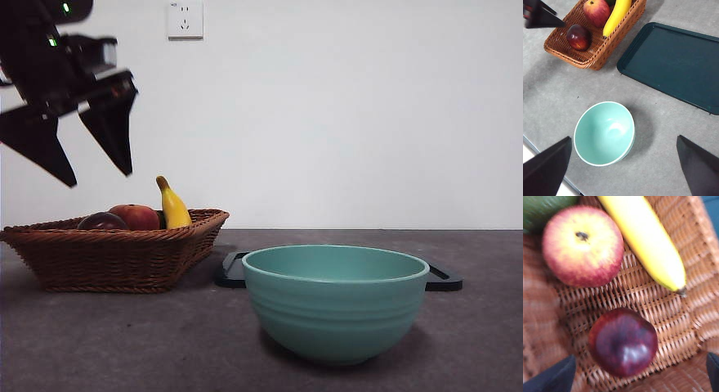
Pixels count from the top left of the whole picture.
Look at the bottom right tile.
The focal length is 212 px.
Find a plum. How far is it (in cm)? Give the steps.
Position in the image: (623, 341)
Edges: (595, 321), (649, 364)
Size in pixels = sqrt((649 - 595)^2 + (364 - 321)^2) = 69 px
Physical size ≈ 5.9 cm
Distance = focal length * physical size / size in pixels = 212 * 5.9 / 69 = 18.1 cm
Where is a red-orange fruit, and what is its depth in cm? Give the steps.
Position in the image: (582, 246)
Edges: (582, 205), (582, 287)
Size in pixels = 287 - 205 = 82 px
Physical size ≈ 6.9 cm
Distance = focal length * physical size / size in pixels = 212 * 6.9 / 82 = 17.8 cm
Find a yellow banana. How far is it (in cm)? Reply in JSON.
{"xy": [645, 238], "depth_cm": 20.9}
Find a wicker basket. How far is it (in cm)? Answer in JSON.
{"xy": [708, 327], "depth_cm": 22.7}
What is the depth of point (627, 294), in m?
0.238
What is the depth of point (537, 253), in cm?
22.1
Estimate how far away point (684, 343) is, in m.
0.241
